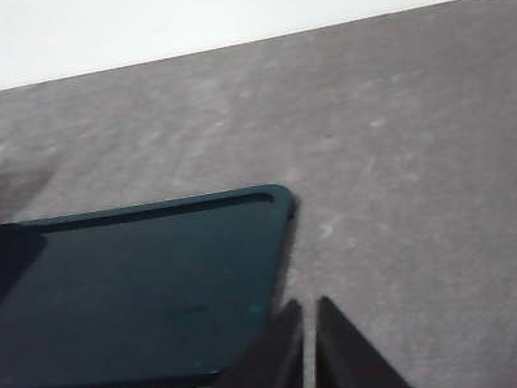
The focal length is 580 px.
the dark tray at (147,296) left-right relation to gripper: left
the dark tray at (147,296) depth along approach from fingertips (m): 0.190
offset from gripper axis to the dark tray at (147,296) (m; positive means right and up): [-0.093, -0.117]
